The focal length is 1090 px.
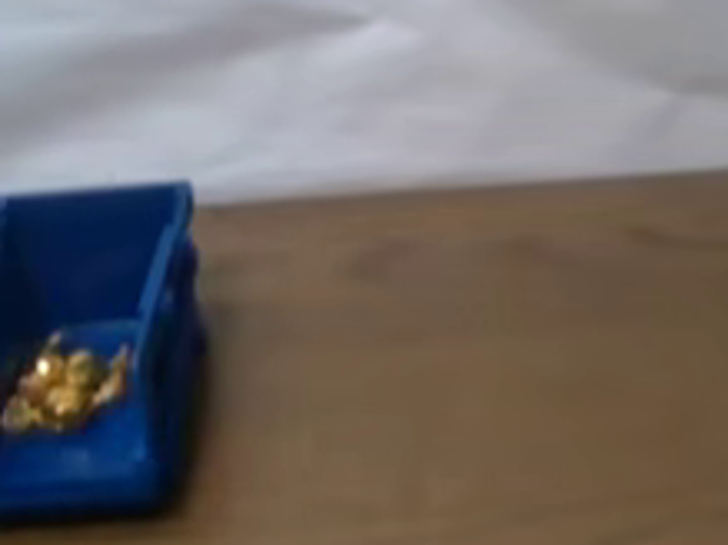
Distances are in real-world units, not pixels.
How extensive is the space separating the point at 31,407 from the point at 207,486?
0.327 ft

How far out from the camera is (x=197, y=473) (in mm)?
493

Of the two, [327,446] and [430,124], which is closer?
[327,446]

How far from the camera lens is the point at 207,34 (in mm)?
637

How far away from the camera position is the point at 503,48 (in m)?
0.642

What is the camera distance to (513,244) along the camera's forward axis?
63.6cm

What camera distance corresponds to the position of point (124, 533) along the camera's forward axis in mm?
465

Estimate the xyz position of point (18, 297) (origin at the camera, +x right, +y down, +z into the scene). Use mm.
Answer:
(-170, 12, 551)

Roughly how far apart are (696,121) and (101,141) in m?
0.369

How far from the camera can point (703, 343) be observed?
542 mm

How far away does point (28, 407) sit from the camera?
0.520 meters

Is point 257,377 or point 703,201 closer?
point 257,377

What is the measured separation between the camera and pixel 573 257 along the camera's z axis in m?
0.617

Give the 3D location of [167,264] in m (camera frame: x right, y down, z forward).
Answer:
(-0.085, -0.004, 0.485)

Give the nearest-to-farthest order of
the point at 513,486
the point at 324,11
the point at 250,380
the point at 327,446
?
the point at 513,486 < the point at 327,446 < the point at 250,380 < the point at 324,11

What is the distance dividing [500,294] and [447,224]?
82 mm

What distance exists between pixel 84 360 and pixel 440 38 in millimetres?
275

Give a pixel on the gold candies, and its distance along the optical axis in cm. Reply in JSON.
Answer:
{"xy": [61, 390], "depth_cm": 52.5}
